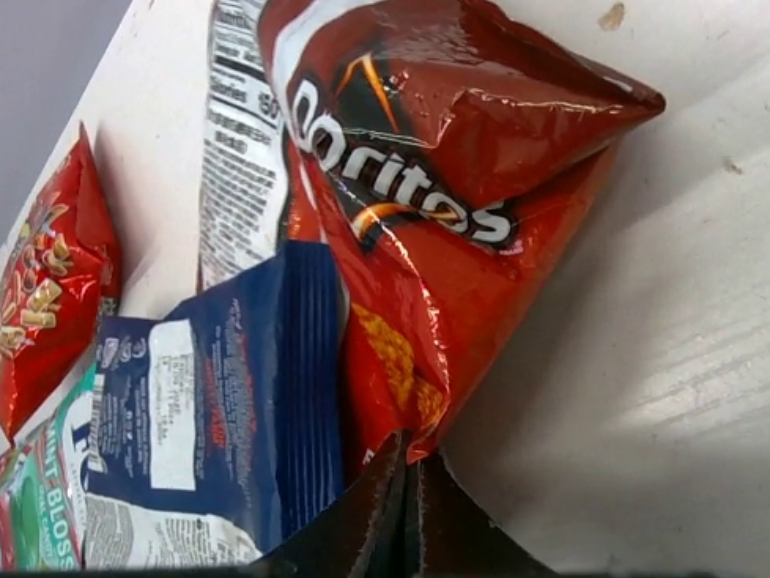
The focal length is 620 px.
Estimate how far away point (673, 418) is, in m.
0.132
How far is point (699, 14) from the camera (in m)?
0.130
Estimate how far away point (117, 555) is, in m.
0.239
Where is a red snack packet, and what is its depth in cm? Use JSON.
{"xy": [63, 270], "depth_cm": 29.8}
